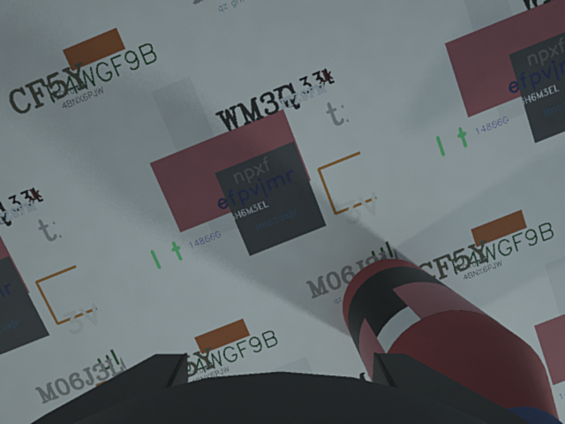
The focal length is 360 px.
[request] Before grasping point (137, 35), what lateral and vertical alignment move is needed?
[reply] 7.0 cm left and 11.3 cm up.
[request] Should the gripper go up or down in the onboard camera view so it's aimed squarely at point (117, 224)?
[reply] Up.
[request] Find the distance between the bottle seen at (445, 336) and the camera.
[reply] The bottle seen at (445, 336) sits about 11.3 cm away.
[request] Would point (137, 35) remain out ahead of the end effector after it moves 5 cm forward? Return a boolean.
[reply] true
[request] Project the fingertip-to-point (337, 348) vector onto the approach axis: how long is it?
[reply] Approx. 10.0 cm.
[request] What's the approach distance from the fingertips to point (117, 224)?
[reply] Roughly 9.9 cm ahead of the tips.
